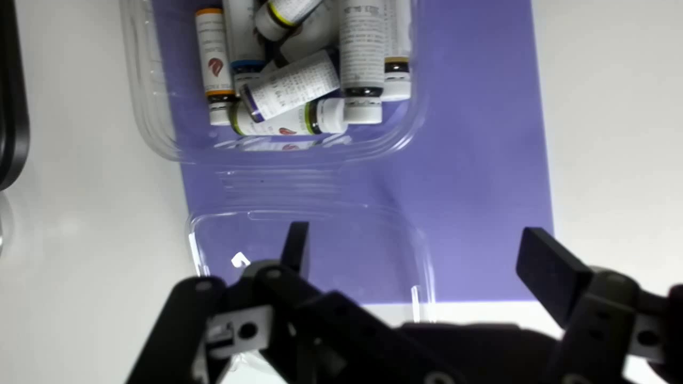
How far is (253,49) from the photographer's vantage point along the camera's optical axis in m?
0.256

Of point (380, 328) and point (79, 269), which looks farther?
point (79, 269)

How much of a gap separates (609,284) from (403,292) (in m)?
0.163

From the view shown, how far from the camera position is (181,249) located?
0.332 metres

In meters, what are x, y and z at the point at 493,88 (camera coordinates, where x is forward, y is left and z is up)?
(0.229, -0.088, 0.062)

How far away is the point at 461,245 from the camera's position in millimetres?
248

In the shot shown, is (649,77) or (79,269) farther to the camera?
(79,269)

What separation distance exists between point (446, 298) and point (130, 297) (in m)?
0.287

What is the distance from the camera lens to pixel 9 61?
367 mm

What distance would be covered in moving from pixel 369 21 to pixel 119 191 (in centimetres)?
27.3

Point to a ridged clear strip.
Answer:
(280, 183)

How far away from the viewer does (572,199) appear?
0.224 meters

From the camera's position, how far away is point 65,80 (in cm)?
35.5

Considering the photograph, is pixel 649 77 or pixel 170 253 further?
pixel 170 253

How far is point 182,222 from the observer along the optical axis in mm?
328

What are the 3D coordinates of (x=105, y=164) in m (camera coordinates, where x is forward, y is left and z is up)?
(0.351, 0.213, 0.027)

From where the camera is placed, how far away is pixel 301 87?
0.233 metres

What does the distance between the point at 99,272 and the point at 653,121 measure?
0.443 m
